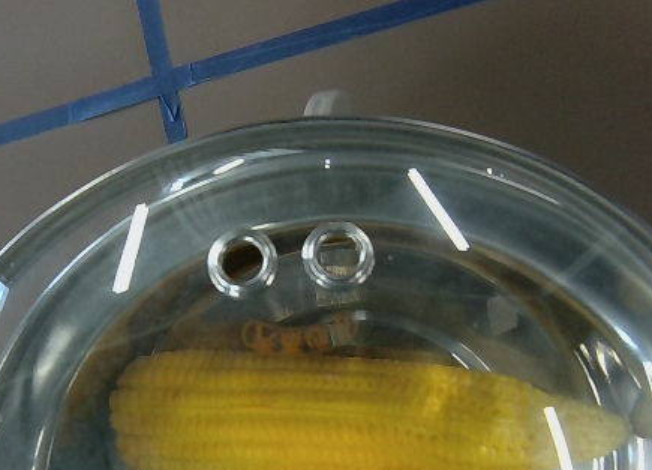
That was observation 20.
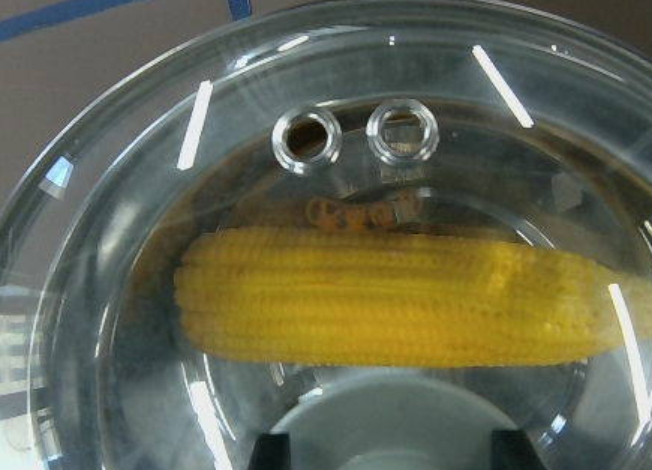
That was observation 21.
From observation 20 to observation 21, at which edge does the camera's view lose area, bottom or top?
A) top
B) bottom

A)

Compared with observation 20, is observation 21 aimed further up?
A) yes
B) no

B)

